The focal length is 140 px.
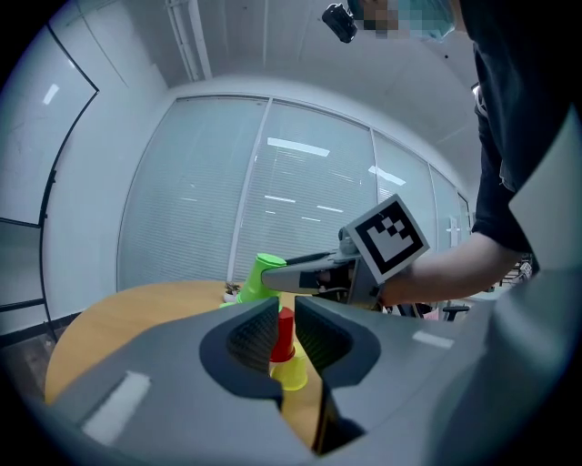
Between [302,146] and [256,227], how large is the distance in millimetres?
757

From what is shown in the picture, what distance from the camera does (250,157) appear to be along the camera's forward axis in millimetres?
942

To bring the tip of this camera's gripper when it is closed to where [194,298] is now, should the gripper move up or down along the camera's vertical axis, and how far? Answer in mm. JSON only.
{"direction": "down", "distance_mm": 215}

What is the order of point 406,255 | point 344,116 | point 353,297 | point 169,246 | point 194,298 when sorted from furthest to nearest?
point 344,116
point 169,246
point 194,298
point 353,297
point 406,255

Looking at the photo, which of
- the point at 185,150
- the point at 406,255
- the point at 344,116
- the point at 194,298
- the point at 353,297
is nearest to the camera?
the point at 406,255

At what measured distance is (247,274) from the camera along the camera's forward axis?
873 mm

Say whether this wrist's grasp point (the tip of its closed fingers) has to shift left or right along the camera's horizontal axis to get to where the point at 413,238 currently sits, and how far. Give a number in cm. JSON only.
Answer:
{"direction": "right", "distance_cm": 11.0}

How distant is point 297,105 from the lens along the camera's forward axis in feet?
3.591

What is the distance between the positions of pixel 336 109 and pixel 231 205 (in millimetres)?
1506

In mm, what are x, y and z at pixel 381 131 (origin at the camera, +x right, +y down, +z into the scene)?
(1083, -1174, 1230)

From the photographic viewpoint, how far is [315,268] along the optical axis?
14.1 cm

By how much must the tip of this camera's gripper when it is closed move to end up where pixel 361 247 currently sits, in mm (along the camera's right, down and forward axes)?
(60, -38, 10)

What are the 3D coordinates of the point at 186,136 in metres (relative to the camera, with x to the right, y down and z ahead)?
(-0.893, -0.825, 0.883)

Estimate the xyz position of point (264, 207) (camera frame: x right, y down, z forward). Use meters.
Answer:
(-0.178, -0.166, 0.938)

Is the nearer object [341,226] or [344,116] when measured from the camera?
[341,226]

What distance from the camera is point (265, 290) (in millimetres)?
172

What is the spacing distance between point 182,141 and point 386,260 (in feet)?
4.904

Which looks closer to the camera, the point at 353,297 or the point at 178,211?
the point at 353,297

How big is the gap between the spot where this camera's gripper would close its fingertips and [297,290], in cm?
4.0

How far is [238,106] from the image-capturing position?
3.245 ft

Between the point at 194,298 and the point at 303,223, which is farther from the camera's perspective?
the point at 303,223

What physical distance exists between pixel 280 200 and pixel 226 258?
1.780ft

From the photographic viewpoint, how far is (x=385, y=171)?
1.161 m

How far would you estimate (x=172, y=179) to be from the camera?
0.833 metres

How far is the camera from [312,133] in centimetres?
107.0

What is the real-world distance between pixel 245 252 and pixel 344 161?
1.099m

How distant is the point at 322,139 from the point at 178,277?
1.587 metres
